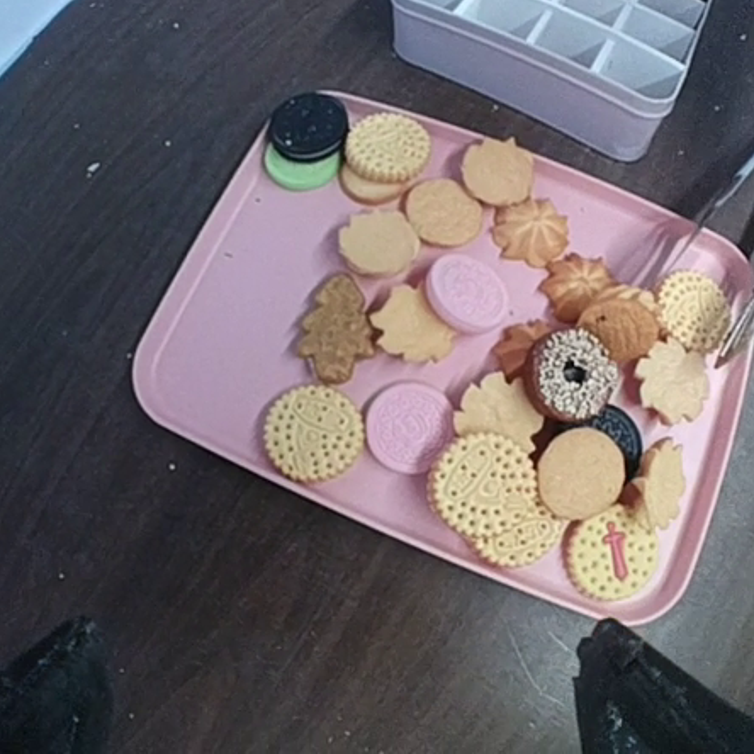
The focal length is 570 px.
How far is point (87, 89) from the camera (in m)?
0.371
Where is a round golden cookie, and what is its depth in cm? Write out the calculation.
Position in the image: (313, 432)
Edges: (264, 434), (364, 434)
Size in the image = 364 - 264 = 100 px
Real size ≈ 4.8 cm
Depth = focal length * real size / size in the image = 570 * 4.8 / 100 = 27.4 cm
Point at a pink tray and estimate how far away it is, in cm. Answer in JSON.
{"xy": [214, 355], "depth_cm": 29.7}
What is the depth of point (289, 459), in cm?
26.8
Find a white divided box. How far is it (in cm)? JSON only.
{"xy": [578, 31], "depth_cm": 27.9}
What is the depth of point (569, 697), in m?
0.234
